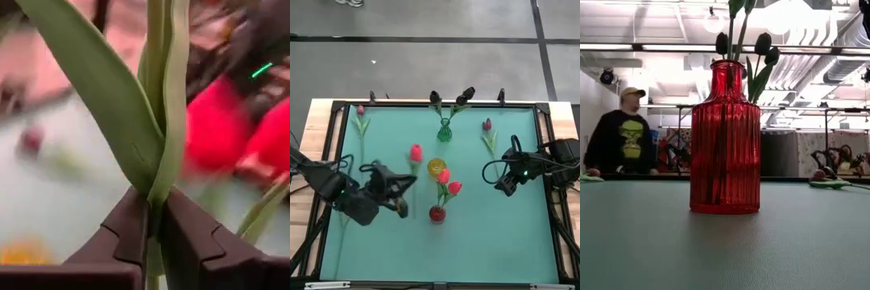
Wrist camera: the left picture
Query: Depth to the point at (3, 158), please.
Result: roughly 21.5 inches
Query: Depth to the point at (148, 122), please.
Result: roughly 3.9 inches
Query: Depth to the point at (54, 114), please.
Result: roughly 27.5 inches
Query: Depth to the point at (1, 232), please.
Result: roughly 17.0 inches
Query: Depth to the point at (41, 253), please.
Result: roughly 16.8 inches
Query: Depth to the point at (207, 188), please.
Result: roughly 24.4 inches
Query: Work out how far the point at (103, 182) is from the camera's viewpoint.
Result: roughly 22.4 inches
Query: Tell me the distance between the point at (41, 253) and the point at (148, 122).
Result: roughly 15.4 inches
